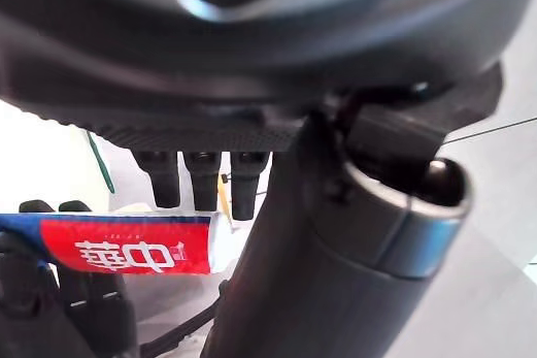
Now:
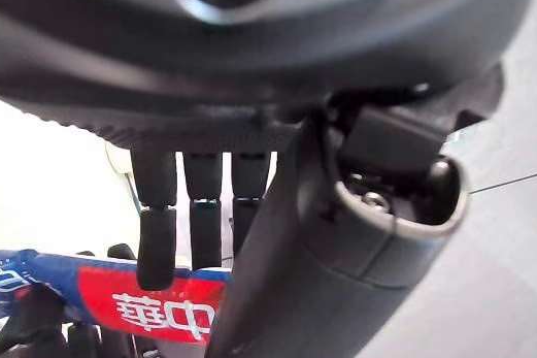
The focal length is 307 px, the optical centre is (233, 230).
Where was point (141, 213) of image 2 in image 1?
moved
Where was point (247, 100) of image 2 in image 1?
on the gripper
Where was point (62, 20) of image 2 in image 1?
on the gripper
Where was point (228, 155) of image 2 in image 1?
on the gripper
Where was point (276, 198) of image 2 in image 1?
on the gripper
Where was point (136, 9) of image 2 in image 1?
on the gripper
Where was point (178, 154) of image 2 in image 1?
on the gripper
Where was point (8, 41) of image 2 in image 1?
on the gripper
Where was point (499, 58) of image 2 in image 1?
on the gripper
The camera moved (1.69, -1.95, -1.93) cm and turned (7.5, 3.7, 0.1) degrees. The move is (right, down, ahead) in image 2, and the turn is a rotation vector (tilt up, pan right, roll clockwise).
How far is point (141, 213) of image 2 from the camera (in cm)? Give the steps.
In image 1: it moved, so can't triangulate
Depth by eye ≈ 5.4 cm
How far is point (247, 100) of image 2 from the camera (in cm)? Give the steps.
In image 1: it moves with the camera, so can't triangulate
Depth by eye ≈ 5.0 cm
